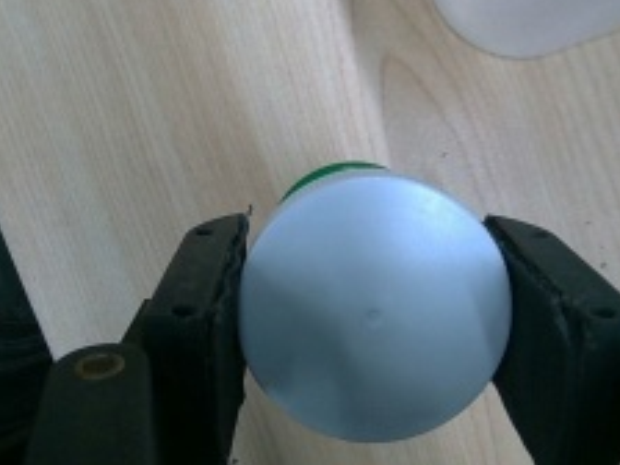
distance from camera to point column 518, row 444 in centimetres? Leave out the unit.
19.4
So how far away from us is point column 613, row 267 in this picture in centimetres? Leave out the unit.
18.8
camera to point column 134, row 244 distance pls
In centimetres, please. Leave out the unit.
18.9
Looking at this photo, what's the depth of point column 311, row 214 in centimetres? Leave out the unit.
8.4
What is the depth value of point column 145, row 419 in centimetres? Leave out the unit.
6.0
